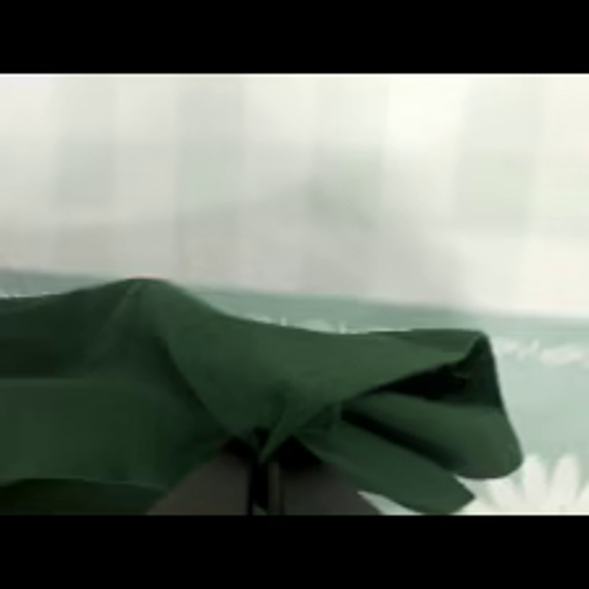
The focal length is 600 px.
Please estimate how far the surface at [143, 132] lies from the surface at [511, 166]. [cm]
20.8
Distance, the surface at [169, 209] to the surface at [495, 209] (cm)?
18.5
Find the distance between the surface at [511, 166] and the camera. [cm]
32.1
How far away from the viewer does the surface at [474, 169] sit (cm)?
32.5
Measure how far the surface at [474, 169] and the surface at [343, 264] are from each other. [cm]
8.6
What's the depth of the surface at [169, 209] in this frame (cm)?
36.3
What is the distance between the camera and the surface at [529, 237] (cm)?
32.5
